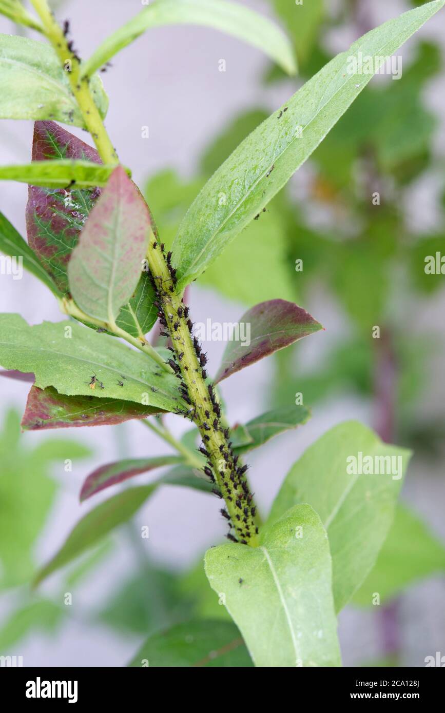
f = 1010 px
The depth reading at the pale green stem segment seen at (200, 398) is 19.0 centimeters.
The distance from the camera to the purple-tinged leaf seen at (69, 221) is 18.8 centimeters.
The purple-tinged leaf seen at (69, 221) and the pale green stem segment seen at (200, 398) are 4.1 centimeters apart.
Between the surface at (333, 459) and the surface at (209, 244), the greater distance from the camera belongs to the surface at (333, 459).
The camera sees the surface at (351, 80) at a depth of 17.9 centimeters.
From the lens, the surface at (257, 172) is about 18.5 centimeters away.
